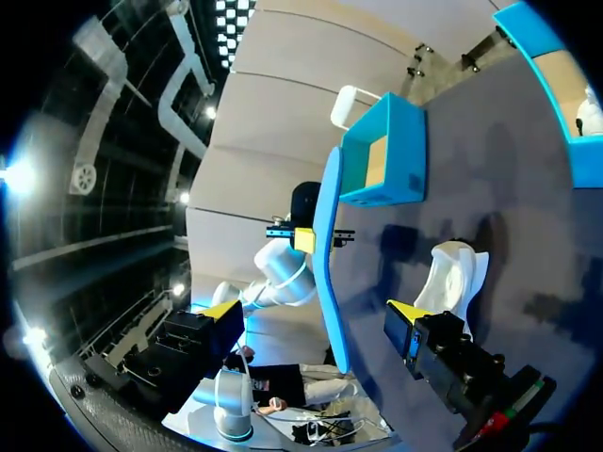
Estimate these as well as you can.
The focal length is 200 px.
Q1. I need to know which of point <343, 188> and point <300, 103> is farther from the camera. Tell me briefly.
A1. That would be point <300, 103>.

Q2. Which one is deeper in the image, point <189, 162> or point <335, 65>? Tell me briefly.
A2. Point <189, 162> is further.

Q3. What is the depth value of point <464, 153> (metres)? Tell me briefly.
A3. Around 0.34 m.

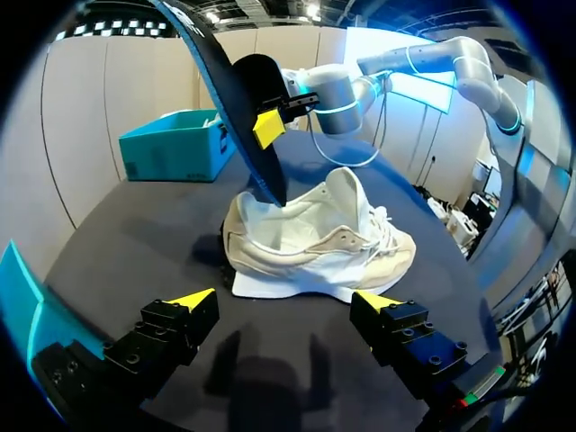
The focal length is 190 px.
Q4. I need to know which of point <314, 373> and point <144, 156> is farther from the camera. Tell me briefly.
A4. That would be point <144, 156>.

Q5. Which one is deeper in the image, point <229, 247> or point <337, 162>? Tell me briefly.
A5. Point <337, 162> is further.

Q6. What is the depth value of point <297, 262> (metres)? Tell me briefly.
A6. Around 0.18 m.

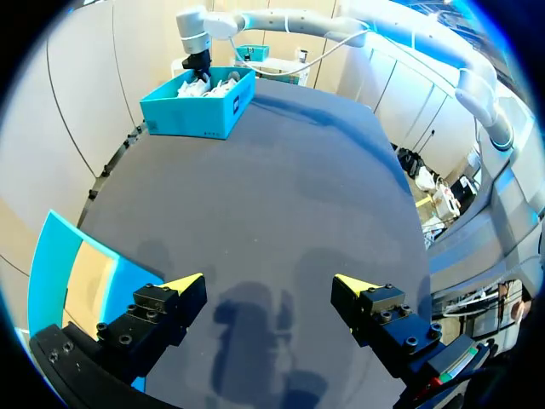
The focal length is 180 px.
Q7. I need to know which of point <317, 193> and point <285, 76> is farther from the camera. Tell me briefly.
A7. That would be point <285, 76>.

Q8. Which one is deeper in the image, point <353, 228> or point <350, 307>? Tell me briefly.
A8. Point <353, 228> is further.

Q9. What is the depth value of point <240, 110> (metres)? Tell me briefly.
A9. Around 0.55 m.

